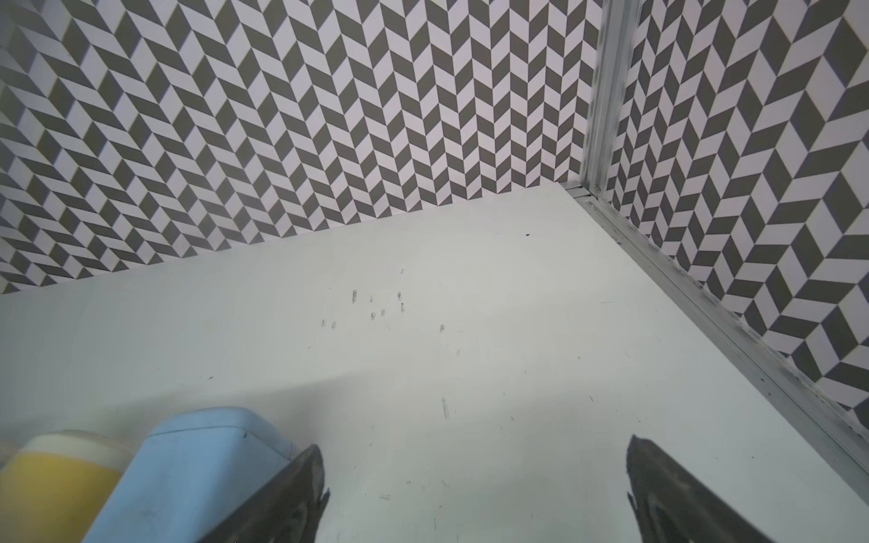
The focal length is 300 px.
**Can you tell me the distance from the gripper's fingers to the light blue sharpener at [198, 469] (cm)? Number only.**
13.5

